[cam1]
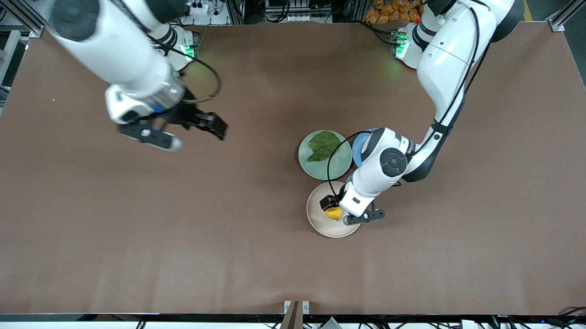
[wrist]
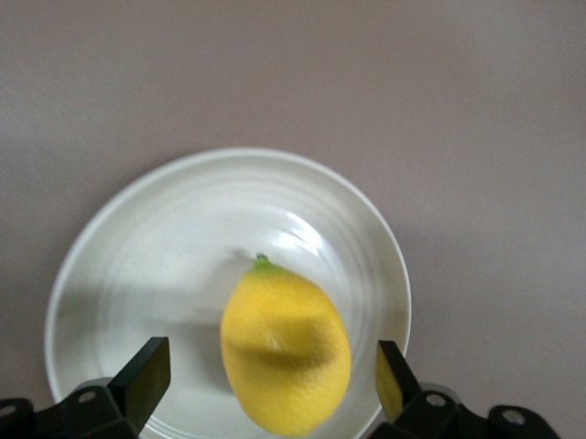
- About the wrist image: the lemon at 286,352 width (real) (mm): 68
